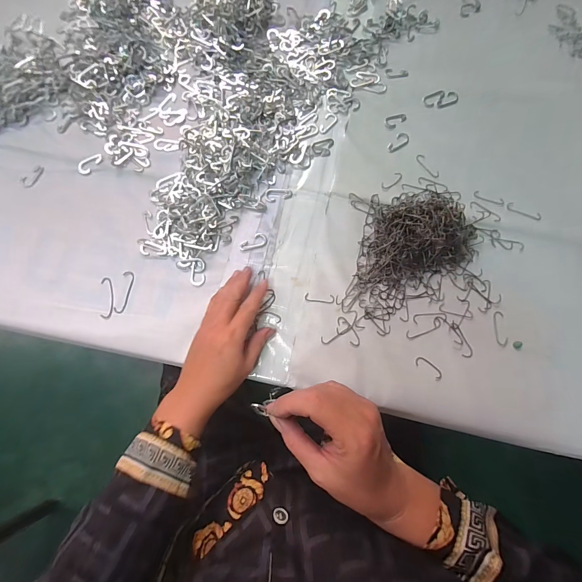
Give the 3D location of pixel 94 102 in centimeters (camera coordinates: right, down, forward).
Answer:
(-28.6, -27.5, 46.5)

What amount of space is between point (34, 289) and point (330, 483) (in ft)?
1.337

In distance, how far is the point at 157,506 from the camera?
0.932ft

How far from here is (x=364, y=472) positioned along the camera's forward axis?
0.224 meters

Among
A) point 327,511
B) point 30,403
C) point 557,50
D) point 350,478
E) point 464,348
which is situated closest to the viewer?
point 350,478

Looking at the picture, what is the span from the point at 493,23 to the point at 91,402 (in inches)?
69.25

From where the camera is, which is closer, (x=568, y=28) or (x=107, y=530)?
(x=107, y=530)

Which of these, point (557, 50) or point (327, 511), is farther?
point (557, 50)

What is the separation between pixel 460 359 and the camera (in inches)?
15.20

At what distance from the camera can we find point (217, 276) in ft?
1.336

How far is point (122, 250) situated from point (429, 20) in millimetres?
590

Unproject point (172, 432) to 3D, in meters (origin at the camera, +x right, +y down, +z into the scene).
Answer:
(-0.113, 0.135, 0.305)

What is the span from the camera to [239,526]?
0.947ft

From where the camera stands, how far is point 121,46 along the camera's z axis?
1.543 feet

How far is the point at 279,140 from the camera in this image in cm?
45.3

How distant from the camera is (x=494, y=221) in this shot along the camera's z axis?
1.395ft

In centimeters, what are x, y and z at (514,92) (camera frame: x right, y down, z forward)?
(33.4, -29.7, 47.9)

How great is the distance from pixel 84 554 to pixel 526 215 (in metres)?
0.600

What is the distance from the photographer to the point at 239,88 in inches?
18.78

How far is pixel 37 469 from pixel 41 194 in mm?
1353

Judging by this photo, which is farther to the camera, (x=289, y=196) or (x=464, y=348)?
(x=289, y=196)

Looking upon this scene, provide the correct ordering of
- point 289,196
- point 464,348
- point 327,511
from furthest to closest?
point 289,196
point 464,348
point 327,511

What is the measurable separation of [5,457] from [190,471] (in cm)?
143.7
